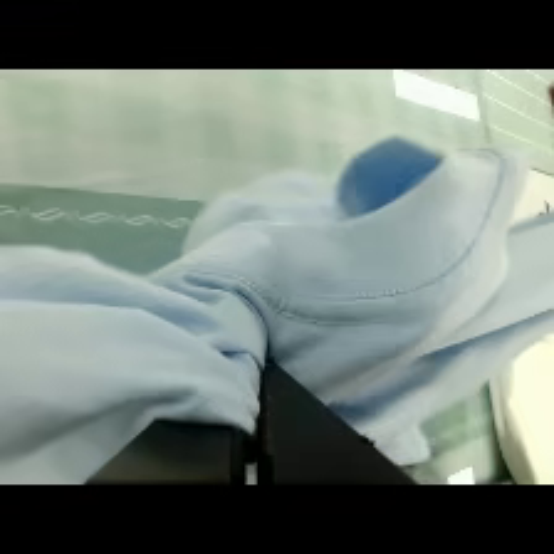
Input: how far away is the spot at pixel (258, 110) from the camera in this shot
Reply in plain English.
Output: I'd say 54.2 cm.
Input: Looking at this photo, what's the depth of the spot at pixel (189, 189)? Reply in plain English.
Output: Estimated at 46.9 cm.
Input: Depth check: which is nearer the camera, the spot at pixel (530, 127) or the spot at pixel (426, 132)? Reply in plain English.
Output: The nearer one is the spot at pixel (426, 132).
Input: What is the true 3D distance from the spot at pixel (293, 102) to the spot at pixel (463, 458)? Reply in plain English.
Output: I get 43.3 cm.
